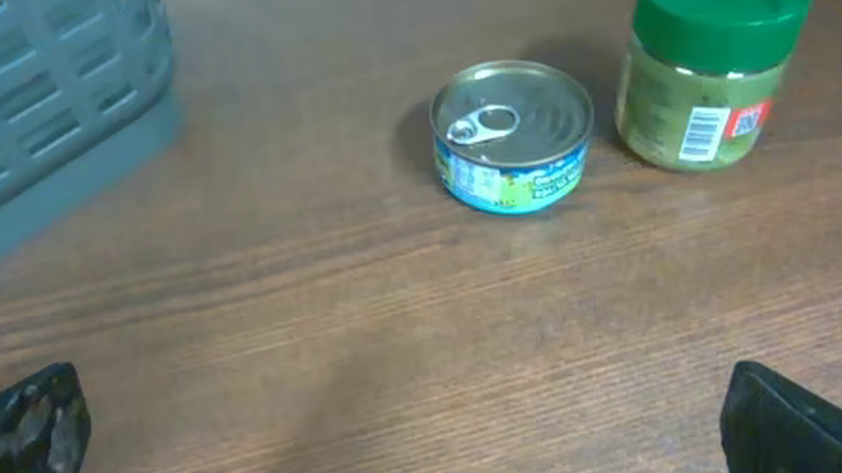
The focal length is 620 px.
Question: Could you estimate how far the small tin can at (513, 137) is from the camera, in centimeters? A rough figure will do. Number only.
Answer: 28

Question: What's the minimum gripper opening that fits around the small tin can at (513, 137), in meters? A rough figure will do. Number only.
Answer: 0.07

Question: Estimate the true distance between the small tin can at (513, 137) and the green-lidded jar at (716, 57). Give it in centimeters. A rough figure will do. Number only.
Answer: 9

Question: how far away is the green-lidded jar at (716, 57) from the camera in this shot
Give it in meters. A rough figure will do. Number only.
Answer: 0.25

